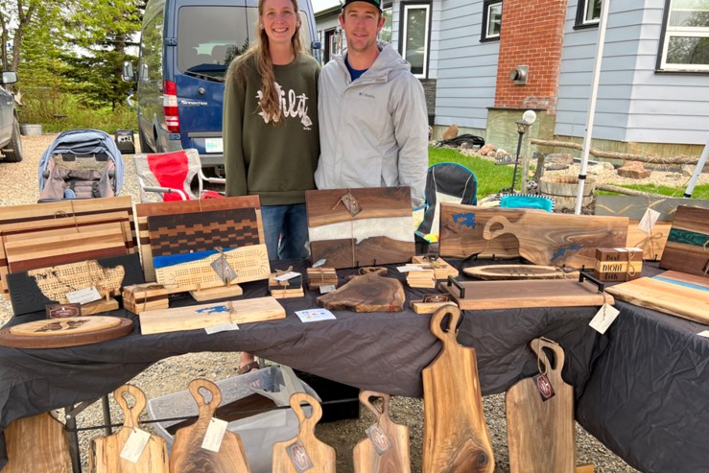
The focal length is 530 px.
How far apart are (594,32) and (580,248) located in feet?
21.0

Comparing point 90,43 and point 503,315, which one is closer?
point 503,315

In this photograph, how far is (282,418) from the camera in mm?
2182

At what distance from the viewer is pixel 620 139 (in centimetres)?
704

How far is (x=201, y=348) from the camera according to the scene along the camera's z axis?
63.9 inches

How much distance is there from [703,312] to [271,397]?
173 centimetres

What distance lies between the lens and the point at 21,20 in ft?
43.3

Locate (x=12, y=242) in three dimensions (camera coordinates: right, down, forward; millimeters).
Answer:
(-1134, 20, 1754)

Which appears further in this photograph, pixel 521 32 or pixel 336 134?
pixel 521 32

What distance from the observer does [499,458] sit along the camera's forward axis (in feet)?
8.11

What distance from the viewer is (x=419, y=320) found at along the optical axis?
178 centimetres

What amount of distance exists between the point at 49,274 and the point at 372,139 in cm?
144

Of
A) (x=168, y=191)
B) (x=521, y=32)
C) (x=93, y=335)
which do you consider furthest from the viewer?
(x=521, y=32)

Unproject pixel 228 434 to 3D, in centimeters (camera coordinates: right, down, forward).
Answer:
(-42, 65, 173)

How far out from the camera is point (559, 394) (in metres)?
2.00

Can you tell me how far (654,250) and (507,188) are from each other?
4.11m

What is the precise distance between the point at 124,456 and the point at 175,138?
14.6 feet

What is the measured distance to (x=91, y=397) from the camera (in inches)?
63.0

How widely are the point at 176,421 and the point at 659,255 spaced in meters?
2.23

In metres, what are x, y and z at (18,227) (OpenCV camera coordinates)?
(-1.14, -0.03, 1.80)

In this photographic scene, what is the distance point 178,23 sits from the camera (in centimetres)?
529

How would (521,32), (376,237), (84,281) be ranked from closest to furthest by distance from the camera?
1. (84,281)
2. (376,237)
3. (521,32)

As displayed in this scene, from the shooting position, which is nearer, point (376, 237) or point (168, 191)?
point (376, 237)
